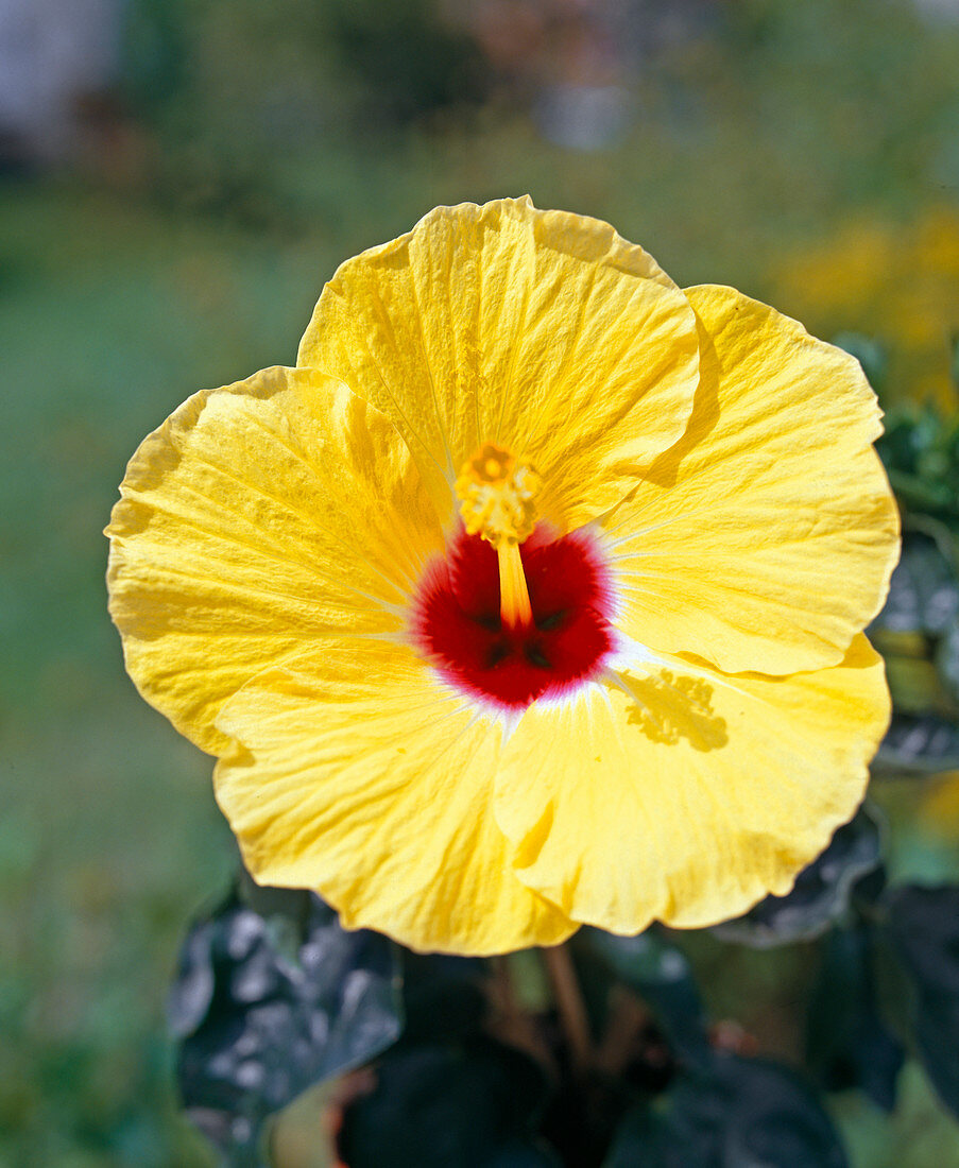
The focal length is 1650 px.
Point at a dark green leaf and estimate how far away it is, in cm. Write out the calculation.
Pixel: (275, 1013)
Endpoints: (186, 1106), (359, 931)
Size in the image = √((359 − 186)² + (1106 − 931)²) = 246 px
Physical size ≈ 5.1 cm
Distance = focal length × physical size ÷ size in the image = 1650 × 5.1 ÷ 246 = 34.2 cm
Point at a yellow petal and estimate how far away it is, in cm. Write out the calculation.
Pixel: (515, 346)
Endpoints: (323, 293), (690, 398)
Size in the image = √((690 − 323)² + (398 − 293)²) = 382 px
Physical size ≈ 6.7 cm
Distance = focal length × physical size ÷ size in the image = 1650 × 6.7 ÷ 382 = 28.9 cm
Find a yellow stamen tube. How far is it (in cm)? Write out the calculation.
Pixel: (502, 520)
Endpoints: (489, 443), (521, 628)
Size in the image = √((521 − 489)² + (628 − 443)²) = 188 px
Physical size ≈ 3.3 cm
Distance = focal length × physical size ÷ size in the image = 1650 × 3.3 ÷ 188 = 29.0 cm
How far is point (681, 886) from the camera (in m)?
0.263
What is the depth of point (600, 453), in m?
0.295
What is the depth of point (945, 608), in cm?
33.4
